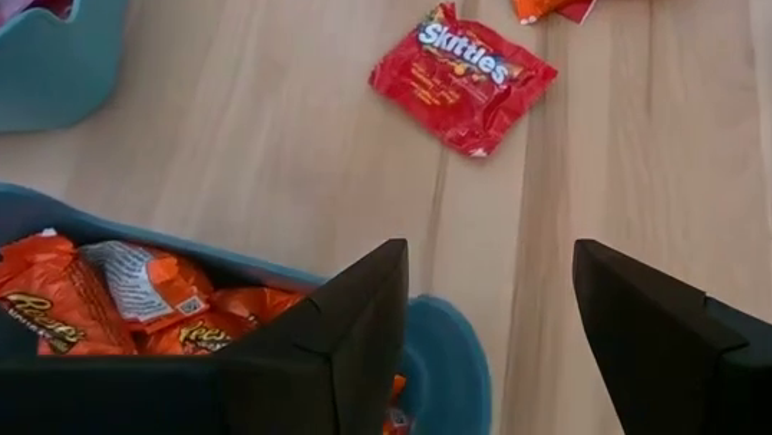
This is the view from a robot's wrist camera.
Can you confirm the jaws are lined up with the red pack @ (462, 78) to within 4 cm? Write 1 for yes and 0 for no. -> 1
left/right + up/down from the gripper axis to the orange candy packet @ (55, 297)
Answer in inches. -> 6.6 in to the left; 2.0 in down
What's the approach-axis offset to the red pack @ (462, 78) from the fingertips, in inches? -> 6.7 in
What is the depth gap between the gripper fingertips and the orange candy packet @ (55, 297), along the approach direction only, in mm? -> 57 mm
